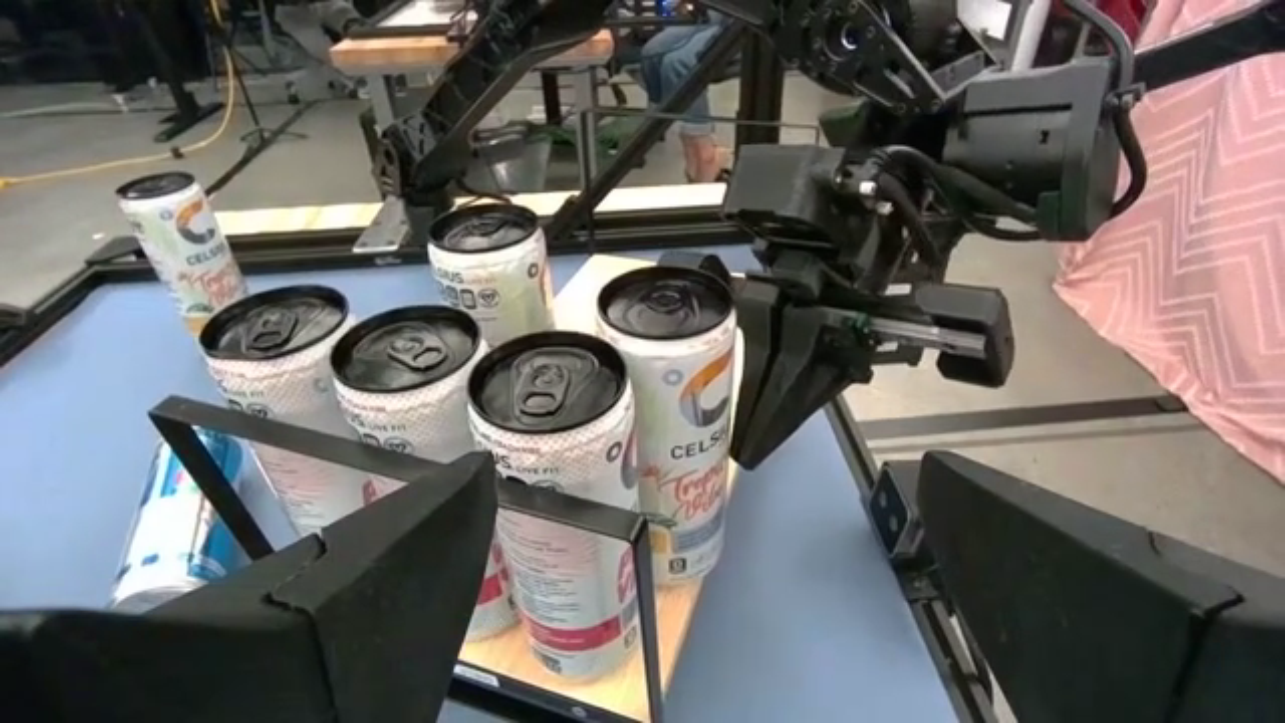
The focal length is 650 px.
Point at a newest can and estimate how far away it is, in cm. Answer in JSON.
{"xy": [167, 211], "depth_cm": 50.1}
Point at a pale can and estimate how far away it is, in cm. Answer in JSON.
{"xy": [270, 338], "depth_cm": 24.5}
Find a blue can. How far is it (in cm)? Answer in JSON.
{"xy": [181, 553], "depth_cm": 35.1}
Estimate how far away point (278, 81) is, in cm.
478.9
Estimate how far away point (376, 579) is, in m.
0.07
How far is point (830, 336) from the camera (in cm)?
30.6
